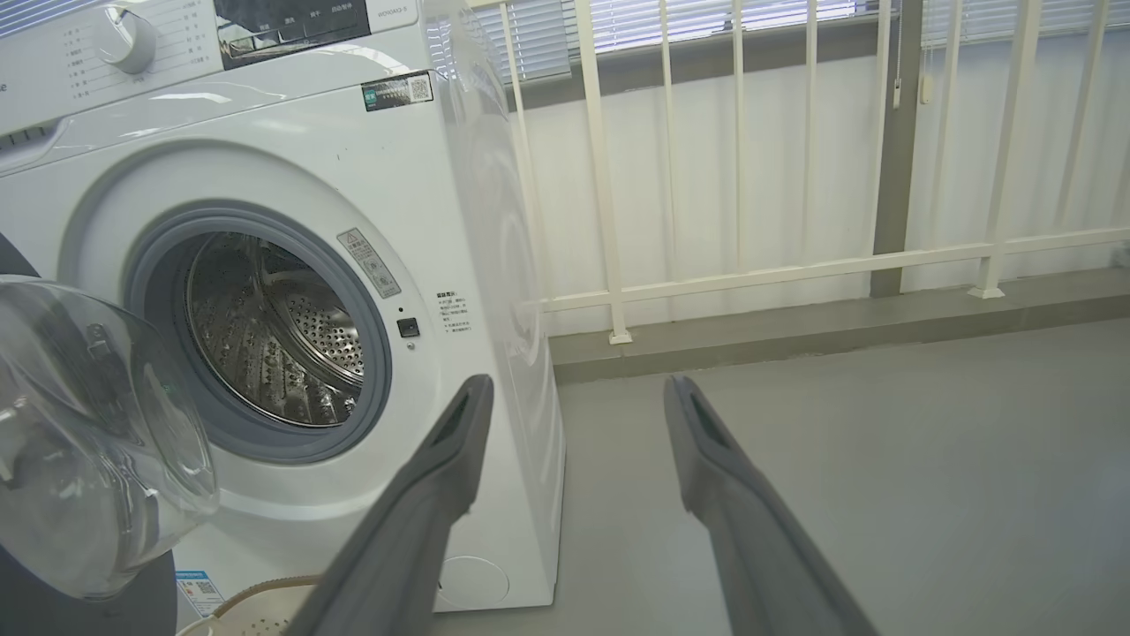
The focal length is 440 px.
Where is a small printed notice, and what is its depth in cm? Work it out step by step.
Pixel: (366, 257)
Opposite edges: (346, 231), (394, 294)
Size in pixels = sqrt((394 - 346)^2 + (294 - 231)^2) = 79 px
Actual size ≈ 8.0 cm
Distance from the camera = focal length * actual size / size in pixels = 440 * 8.0 / 79 = 44.6 cm
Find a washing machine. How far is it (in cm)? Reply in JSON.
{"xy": [260, 173], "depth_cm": 43.3}
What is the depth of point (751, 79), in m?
1.13
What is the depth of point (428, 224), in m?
0.43
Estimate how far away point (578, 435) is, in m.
1.03
